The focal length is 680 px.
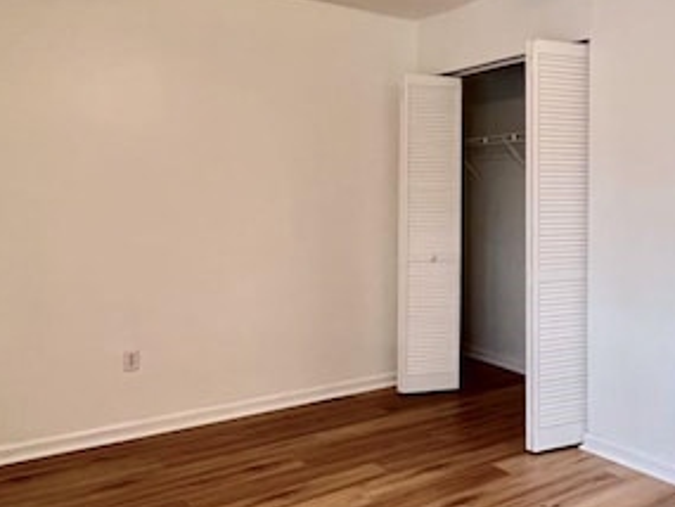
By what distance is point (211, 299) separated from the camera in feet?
13.9

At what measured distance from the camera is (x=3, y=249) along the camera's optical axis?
150 inches

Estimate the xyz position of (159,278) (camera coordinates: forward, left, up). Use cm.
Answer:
(412, 93, -15)

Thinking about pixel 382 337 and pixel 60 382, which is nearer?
pixel 60 382

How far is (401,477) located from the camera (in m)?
3.15

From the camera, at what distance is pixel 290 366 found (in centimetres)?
447

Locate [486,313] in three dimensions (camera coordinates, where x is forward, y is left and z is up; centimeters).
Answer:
(555, -126, -51)

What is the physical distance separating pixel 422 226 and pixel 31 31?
232 cm

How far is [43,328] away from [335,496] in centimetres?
180

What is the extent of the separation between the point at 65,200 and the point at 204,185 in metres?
0.69

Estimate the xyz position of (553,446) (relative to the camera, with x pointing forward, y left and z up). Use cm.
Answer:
(331, -111, -100)

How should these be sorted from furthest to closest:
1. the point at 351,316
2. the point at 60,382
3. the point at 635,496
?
1. the point at 351,316
2. the point at 60,382
3. the point at 635,496

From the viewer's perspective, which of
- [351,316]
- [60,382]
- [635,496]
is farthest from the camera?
[351,316]

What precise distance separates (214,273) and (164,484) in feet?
4.27

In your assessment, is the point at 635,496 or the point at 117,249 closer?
the point at 635,496

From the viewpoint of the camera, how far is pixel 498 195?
5386mm

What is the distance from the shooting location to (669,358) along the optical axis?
2849 mm

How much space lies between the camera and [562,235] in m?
3.28

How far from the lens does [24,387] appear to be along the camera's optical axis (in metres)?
3.85

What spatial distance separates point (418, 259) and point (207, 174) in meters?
1.39

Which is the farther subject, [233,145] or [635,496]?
[233,145]

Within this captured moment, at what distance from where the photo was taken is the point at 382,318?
4759 millimetres

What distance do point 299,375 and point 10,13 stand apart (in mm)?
2429
